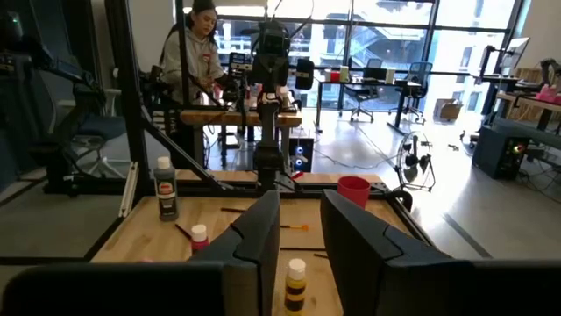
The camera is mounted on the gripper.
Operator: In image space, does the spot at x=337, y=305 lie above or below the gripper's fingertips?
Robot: below
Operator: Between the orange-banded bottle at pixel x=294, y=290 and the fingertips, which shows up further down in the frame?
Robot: the orange-banded bottle at pixel x=294, y=290
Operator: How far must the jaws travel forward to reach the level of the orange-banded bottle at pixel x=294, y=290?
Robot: approx. 0.258 m
